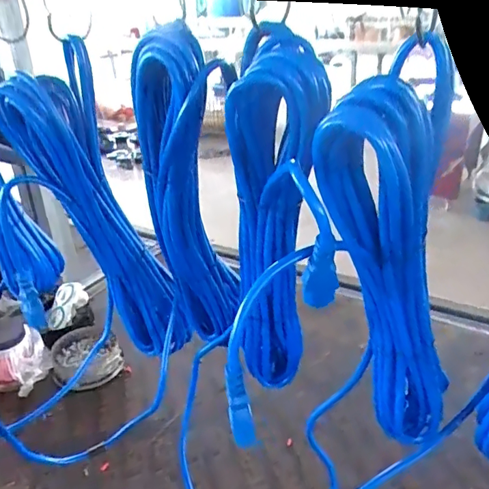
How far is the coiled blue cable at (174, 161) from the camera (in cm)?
47.7
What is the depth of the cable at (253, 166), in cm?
44.9
